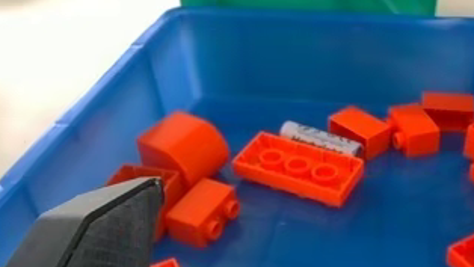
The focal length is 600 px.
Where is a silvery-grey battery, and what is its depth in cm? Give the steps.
Location: (298, 131)
Endpoints: (280, 127), (362, 150)
Span in the image = sqrt((362 - 280)^2 + (150 - 127)^2) = 85 px
True span: about 4.7 cm
Depth = focal length * true span / span in the image = 600 * 4.7 / 85 = 33.2 cm
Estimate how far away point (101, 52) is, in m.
0.462
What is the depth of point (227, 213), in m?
0.279
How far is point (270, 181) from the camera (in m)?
0.299
